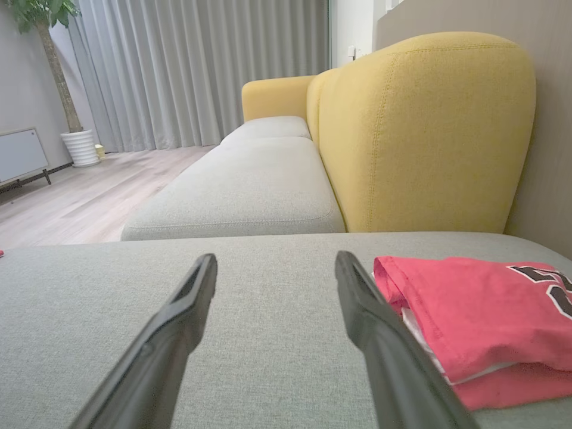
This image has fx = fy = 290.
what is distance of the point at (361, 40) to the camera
1.96m

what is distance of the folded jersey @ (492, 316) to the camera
0.25m

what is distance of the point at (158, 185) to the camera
2.29m

